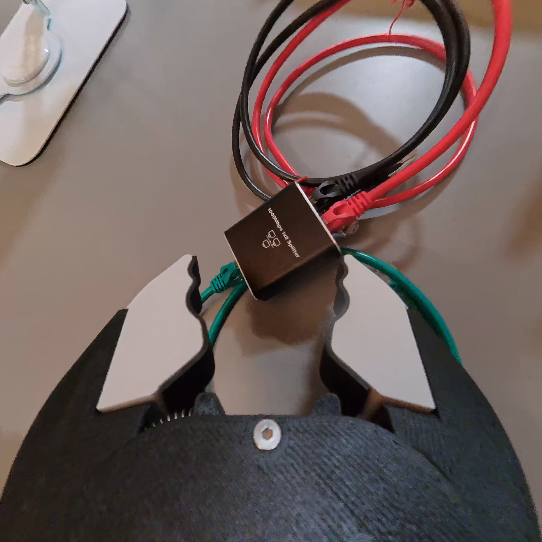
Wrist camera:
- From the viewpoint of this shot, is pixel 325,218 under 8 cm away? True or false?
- False.
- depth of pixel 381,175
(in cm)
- It's roughly 14.7 cm from the lens.
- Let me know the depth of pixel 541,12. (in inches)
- Maybe 6.7 in.
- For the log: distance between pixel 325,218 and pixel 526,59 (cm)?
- About 19.4 cm apart.
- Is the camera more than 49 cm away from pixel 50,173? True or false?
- False.
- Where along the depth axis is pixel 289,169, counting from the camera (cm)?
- Around 17.0 cm.
